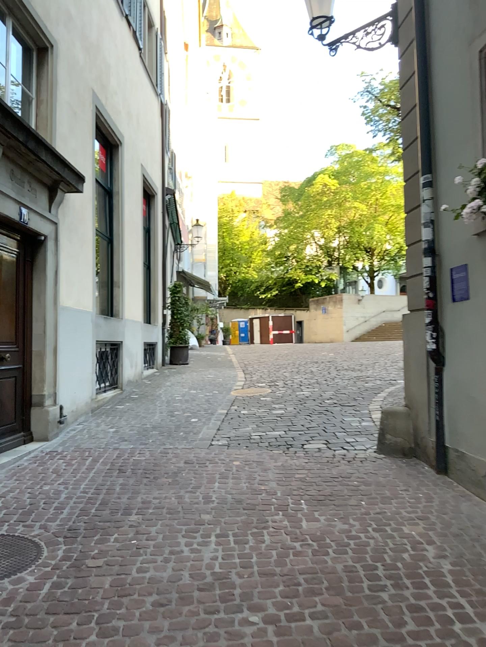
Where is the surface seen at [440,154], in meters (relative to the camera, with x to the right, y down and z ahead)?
(1.65, -1.35, 4.48)

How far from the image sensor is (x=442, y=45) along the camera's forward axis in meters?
4.29

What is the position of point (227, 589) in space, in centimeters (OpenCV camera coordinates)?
(-7, 141, 278)

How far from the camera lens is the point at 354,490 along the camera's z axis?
421 cm

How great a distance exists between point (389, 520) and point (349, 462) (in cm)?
140

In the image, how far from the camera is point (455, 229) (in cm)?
437

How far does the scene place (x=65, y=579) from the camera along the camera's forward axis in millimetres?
2936

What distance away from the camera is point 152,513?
3.84 metres

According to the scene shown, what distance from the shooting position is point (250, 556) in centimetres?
313

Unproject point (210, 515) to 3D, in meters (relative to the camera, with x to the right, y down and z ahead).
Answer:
(-0.22, 1.39, 3.76)

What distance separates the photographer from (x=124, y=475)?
4.68 m

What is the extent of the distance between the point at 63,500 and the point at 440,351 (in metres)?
3.33

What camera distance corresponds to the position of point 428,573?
9.42 feet

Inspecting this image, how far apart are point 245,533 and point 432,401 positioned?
2.20 m

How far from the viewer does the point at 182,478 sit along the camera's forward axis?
15.1ft

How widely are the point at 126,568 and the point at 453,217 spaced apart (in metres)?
3.54
